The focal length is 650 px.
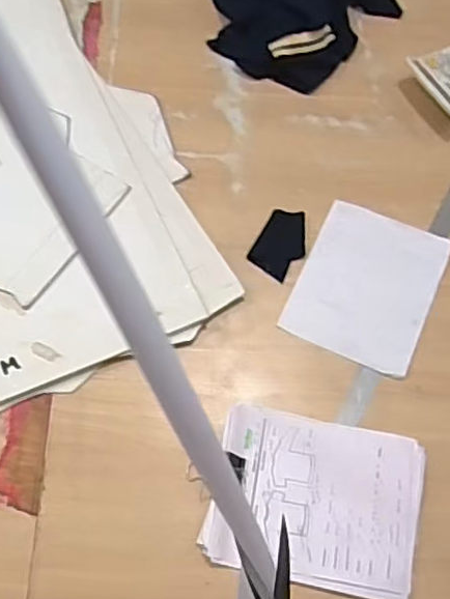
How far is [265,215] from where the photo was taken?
0.84 meters

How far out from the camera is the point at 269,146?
890mm

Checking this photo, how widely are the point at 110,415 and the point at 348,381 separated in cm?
27.9

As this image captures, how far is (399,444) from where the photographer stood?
719mm

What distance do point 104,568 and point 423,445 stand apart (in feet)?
1.24

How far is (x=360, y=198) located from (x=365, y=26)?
0.958 feet

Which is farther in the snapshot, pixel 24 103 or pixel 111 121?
pixel 111 121

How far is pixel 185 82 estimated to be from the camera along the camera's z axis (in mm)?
925

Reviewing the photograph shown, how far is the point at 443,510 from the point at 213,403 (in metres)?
0.28

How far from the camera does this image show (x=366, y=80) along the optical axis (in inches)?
37.99

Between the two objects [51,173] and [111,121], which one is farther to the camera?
[111,121]

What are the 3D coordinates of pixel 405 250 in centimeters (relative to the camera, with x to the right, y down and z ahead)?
(22.7, -6.1, 83.4)

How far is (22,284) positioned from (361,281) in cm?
41.2

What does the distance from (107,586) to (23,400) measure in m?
0.22

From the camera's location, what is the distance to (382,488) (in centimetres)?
69.8

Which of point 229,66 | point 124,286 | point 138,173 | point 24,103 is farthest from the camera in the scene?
point 229,66

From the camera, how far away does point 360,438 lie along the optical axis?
720 millimetres

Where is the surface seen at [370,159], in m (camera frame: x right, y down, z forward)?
(0.197, -0.189, 0.908)

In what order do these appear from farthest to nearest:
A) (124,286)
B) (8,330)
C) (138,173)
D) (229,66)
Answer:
(229,66)
(138,173)
(8,330)
(124,286)

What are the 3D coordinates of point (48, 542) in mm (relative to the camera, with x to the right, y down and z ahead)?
(-185, 255, 659)

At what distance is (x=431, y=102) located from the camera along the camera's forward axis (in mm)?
934

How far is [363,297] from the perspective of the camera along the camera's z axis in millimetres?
808

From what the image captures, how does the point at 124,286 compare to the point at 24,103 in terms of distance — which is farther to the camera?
the point at 124,286
